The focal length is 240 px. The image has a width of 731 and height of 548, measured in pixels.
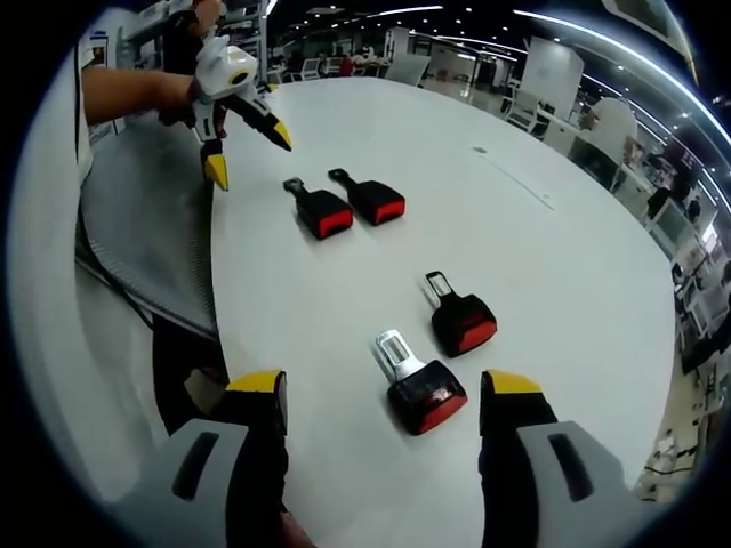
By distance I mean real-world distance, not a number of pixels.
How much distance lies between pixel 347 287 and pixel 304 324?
0.201 ft

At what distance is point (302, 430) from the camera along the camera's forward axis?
0.157 m

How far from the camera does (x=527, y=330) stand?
0.758ft

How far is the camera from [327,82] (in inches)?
45.50

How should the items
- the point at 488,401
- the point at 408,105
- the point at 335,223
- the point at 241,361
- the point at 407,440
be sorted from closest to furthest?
the point at 488,401
the point at 407,440
the point at 241,361
the point at 335,223
the point at 408,105

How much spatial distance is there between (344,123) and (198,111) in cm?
43.8

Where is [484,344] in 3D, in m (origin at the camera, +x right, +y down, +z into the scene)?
(0.113, 0.072, 0.219)

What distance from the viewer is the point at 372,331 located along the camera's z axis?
0.728 ft

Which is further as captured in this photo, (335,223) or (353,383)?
(335,223)

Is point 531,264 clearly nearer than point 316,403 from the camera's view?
No

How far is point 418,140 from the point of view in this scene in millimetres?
517

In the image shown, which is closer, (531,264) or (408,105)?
(531,264)

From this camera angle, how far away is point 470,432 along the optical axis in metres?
0.162

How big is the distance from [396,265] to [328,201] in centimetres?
11.8

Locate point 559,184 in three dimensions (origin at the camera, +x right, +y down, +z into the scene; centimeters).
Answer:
(56.2, -26.8, 53.4)

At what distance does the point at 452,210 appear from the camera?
0.361 metres

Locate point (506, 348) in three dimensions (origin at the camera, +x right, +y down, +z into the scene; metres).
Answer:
(0.139, 0.079, 0.216)

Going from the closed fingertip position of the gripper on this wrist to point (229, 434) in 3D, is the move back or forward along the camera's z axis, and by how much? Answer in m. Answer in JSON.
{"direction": "back", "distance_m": 0.072}

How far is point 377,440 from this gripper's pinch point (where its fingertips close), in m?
0.077

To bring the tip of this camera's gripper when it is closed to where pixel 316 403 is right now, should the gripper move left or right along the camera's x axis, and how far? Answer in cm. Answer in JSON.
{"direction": "left", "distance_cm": 5.0}

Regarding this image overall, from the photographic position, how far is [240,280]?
0.244m

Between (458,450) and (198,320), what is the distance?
27.5 cm

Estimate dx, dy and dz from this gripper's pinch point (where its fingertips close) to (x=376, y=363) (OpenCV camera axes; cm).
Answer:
(-0.1, 1.7, 7.6)

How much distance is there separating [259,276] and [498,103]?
3766 millimetres

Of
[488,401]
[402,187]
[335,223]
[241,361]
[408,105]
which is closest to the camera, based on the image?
[488,401]

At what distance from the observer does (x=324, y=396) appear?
17.8 cm

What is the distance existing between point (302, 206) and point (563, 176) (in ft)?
2.800
